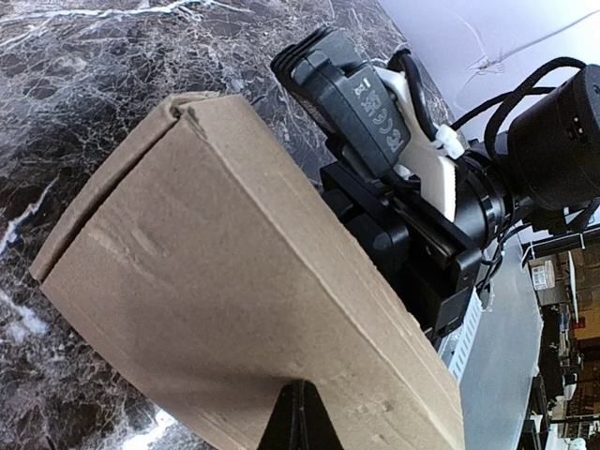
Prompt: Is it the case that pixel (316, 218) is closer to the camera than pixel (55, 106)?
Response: Yes

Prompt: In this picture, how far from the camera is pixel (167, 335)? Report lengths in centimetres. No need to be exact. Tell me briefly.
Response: The camera sees pixel (167, 335) at a depth of 9 cm.

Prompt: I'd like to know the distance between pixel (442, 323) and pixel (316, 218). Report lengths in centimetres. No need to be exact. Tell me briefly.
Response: Taking depth into account, pixel (442, 323) and pixel (316, 218) are 9 cm apart.

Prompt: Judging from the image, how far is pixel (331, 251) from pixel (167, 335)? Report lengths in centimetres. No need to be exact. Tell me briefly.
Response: The 3D distance between pixel (331, 251) and pixel (167, 335) comes to 6 cm.

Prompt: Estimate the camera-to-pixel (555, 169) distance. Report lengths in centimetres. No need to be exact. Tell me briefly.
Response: Pixel (555, 169) is at a depth of 11 cm.

